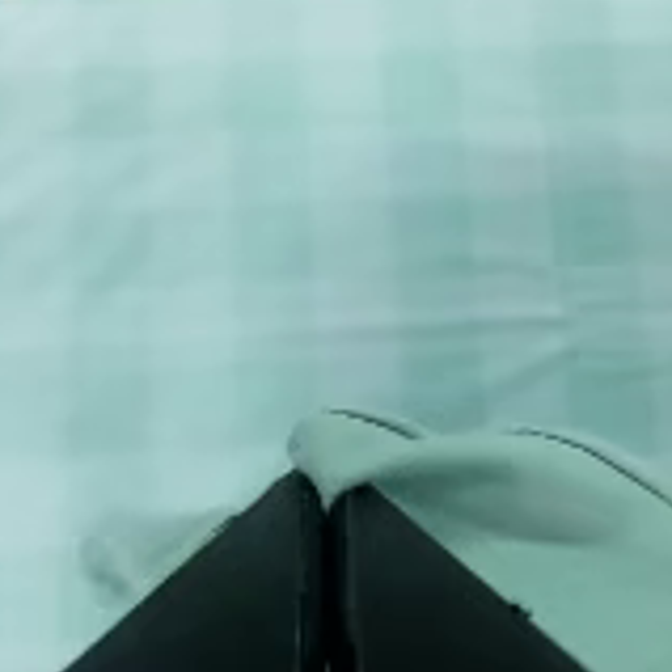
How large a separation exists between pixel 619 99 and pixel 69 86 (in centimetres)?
27.0

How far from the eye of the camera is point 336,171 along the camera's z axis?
491 millimetres

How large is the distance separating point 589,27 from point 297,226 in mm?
176

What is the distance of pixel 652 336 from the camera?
0.47 meters

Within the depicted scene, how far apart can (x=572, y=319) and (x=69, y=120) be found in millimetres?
261

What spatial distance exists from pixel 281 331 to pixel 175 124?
0.383ft

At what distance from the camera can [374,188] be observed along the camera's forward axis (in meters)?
0.49

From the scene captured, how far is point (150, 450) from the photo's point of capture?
0.46m

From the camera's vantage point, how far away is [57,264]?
48.3 cm

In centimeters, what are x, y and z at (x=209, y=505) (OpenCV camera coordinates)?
(-5.7, 7.6, 45.5)

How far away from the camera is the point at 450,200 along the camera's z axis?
1.612ft

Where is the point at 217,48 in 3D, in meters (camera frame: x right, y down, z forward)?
(-0.059, -0.143, 0.507)

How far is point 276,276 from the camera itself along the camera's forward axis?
18.95 inches

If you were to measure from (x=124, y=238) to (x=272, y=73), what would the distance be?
0.11 meters

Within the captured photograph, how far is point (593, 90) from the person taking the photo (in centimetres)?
49.7

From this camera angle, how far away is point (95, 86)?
0.50m

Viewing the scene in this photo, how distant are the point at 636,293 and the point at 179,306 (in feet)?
0.70

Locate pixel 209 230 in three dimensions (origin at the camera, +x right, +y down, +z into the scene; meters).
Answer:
(-0.060, -0.050, 0.486)
